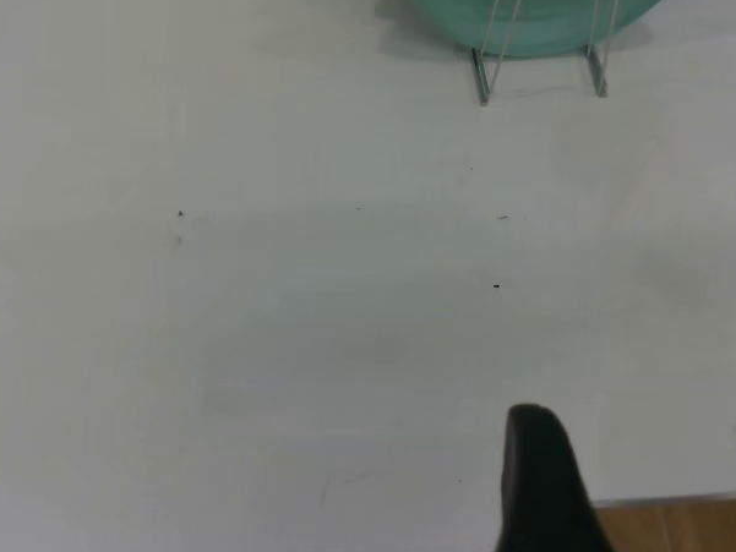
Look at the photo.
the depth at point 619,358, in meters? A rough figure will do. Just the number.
0.44
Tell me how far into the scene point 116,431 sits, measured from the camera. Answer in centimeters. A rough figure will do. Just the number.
44
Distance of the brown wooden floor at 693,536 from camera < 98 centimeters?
yes
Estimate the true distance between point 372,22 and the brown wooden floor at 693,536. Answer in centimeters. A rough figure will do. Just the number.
41
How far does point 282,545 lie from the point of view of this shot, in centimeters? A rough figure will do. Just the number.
40
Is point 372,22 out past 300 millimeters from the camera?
yes
